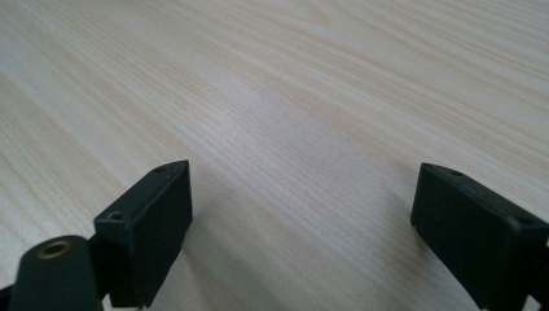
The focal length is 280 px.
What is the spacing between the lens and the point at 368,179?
4.40 inches

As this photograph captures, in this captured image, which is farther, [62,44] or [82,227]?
[62,44]

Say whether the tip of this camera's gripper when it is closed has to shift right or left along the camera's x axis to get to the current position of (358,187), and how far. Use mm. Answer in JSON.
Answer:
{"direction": "right", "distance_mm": 24}

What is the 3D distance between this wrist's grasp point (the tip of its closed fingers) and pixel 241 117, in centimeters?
3.6

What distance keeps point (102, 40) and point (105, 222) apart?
133mm

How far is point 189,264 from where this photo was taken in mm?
97

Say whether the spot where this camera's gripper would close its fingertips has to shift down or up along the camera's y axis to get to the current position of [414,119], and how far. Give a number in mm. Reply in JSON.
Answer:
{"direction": "up", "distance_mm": 22}

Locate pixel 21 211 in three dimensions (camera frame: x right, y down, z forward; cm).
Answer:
(-9.6, 2.1, 10.6)

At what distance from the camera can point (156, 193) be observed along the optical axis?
0.224 ft

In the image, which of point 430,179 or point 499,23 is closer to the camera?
point 430,179

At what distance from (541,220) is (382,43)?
0.384 feet

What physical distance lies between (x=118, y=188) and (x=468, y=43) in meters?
0.183

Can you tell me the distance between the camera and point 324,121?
12.5cm

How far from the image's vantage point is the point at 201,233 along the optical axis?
0.335 feet

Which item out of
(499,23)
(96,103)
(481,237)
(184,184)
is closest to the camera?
(481,237)

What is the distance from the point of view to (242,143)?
120 millimetres

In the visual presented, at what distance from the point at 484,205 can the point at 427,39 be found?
119 millimetres

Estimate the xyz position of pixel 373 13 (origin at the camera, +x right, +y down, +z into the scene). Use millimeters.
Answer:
(57, -81, 159)

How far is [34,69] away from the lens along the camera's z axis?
14.1 cm

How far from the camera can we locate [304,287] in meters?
0.093

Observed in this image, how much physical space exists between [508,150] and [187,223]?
0.132 m

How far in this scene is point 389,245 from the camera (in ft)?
0.327

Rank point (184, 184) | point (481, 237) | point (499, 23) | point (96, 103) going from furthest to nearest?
1. point (499, 23)
2. point (96, 103)
3. point (184, 184)
4. point (481, 237)

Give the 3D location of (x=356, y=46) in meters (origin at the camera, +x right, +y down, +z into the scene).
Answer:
(0.043, -0.057, 0.147)

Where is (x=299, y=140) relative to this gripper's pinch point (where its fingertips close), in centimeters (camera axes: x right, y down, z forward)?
(0.2, -1.3, 0.8)

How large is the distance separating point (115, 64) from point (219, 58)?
0.053 meters

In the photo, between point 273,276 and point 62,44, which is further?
point 62,44
